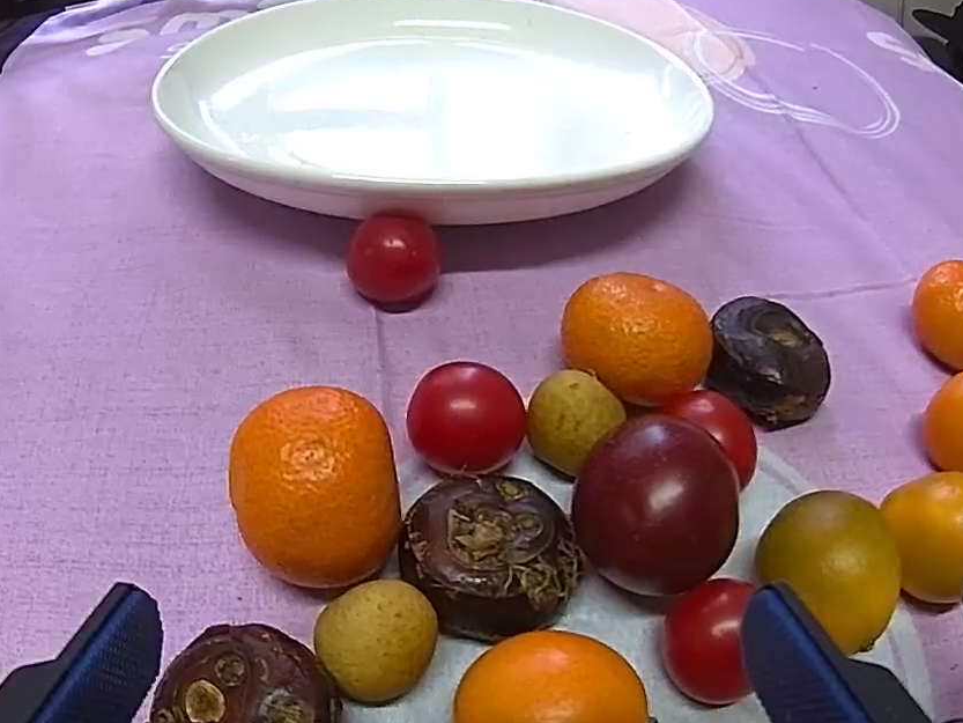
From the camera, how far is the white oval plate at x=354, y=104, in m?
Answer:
0.329 m
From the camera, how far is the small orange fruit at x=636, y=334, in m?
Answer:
0.190 m
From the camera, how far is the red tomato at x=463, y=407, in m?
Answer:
0.180 m
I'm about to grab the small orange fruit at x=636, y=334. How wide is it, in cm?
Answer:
4.4 cm
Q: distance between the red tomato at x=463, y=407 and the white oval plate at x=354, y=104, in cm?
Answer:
21.5 cm
